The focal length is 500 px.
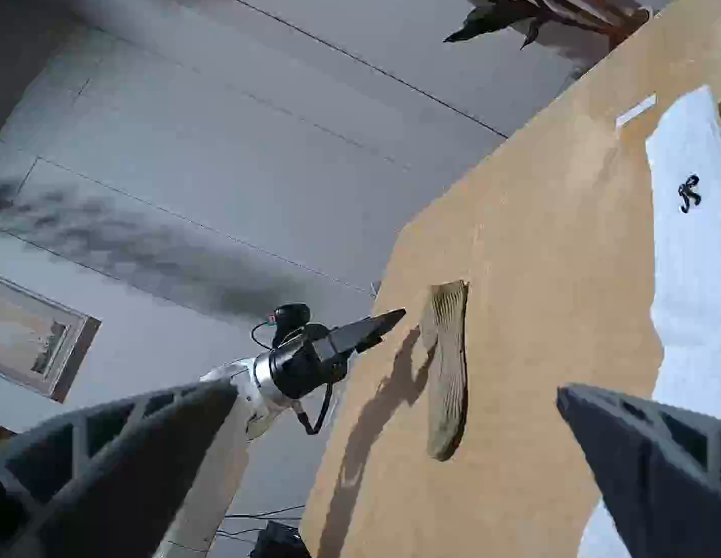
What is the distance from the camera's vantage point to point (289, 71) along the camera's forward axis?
8.039 ft

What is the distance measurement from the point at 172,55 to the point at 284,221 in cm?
112.2

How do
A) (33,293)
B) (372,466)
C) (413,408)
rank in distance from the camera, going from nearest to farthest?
(413,408), (372,466), (33,293)

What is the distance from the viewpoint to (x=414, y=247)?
843mm

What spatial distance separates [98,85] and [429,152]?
1812 mm

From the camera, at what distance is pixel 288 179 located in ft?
8.741

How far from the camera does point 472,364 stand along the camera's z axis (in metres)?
0.479

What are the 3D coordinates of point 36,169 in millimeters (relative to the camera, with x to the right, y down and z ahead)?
(-1601, -525, 2319)

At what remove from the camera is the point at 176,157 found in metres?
2.524

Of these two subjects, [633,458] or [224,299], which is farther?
[224,299]

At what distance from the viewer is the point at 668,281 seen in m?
0.266

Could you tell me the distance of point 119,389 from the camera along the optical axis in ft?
7.352

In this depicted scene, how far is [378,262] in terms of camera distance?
2.711m

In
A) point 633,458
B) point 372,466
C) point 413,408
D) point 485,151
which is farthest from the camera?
point 485,151

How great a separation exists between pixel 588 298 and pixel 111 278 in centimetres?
240.2

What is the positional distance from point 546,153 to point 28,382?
242.0cm

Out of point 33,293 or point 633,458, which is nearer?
point 633,458

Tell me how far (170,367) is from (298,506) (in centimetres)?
89.0

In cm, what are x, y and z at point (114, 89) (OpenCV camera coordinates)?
(-131.1, -99.2, 250.4)

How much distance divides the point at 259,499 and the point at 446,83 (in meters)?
2.217

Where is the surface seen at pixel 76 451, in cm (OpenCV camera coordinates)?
(-4.3, 2.6, 7.3)

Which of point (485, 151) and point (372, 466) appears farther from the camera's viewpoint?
point (485, 151)

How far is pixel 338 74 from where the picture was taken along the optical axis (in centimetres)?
242.3
